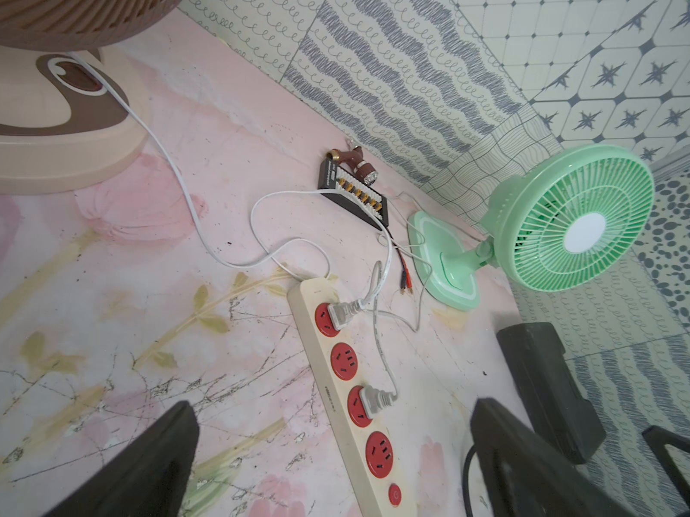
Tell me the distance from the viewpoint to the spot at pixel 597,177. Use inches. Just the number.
15.5

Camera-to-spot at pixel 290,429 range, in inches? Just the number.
11.1

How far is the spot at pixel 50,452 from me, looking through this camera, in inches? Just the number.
7.1

